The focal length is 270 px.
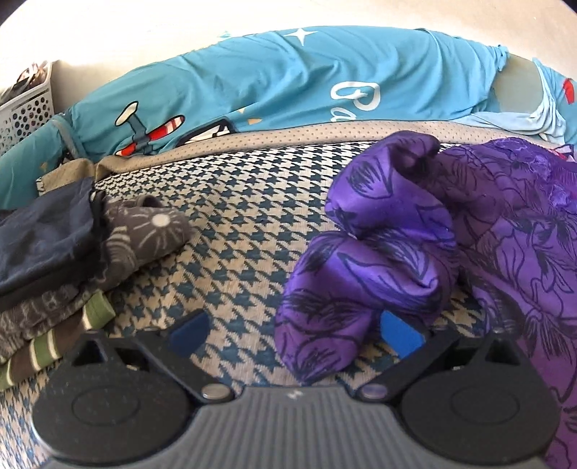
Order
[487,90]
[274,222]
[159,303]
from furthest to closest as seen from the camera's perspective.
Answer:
[487,90], [274,222], [159,303]

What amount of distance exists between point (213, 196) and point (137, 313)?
0.150m

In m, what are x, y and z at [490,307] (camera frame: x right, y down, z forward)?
(0.123, 0.038, 0.133)

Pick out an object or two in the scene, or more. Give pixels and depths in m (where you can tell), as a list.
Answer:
- checked bed cover (231, 217): 0.261 m
- white basket (25, 112)

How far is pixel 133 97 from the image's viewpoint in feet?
1.182

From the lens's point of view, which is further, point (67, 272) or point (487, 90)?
point (487, 90)

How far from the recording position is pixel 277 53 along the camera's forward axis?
31.9 cm

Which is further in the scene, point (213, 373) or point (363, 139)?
point (363, 139)

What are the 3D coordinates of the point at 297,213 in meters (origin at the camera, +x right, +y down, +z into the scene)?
(0.002, -0.032, 0.251)

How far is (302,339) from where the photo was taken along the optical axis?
5.46 inches

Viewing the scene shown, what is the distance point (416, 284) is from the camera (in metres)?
0.137

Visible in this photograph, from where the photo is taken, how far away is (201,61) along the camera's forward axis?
333mm

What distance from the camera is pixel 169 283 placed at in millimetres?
203

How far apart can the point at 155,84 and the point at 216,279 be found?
0.377m

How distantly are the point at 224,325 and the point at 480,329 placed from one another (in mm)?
179

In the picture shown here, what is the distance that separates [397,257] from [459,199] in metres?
0.083

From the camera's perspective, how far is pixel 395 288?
13.8cm

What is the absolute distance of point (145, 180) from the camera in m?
0.346
